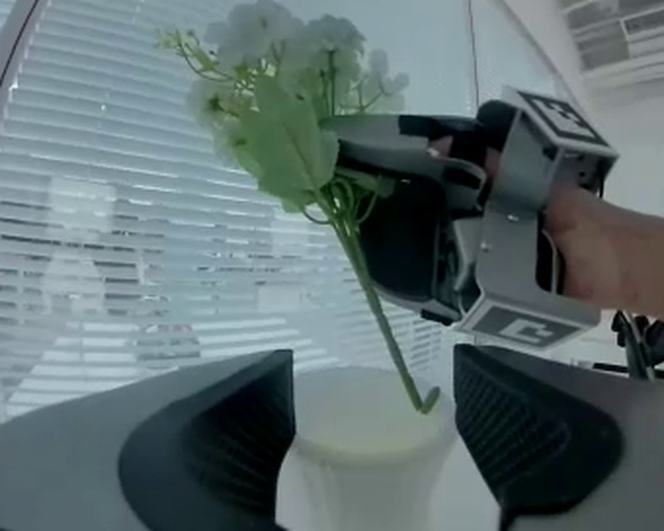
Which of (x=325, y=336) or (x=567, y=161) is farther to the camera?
(x=325, y=336)

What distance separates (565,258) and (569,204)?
3.2cm

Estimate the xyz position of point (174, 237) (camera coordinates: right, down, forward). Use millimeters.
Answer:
(-237, -37, 427)

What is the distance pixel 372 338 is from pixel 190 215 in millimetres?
434

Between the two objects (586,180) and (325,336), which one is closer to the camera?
(586,180)

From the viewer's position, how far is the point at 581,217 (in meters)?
0.125

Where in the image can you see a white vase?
(358, 504)

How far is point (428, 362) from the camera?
2.433 ft

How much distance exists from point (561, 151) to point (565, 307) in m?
0.083

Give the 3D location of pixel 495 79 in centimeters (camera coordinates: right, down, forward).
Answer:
(61.3, -70.8, 87.2)

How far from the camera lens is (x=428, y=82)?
0.682 m

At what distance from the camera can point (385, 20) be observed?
585 mm

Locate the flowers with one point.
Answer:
(272,102)

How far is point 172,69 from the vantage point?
38.5 cm

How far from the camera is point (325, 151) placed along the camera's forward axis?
15.6 centimetres

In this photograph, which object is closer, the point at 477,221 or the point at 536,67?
the point at 477,221

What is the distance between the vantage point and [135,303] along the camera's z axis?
407 mm

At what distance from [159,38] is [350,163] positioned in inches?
18.13

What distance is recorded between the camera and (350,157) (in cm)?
16.3
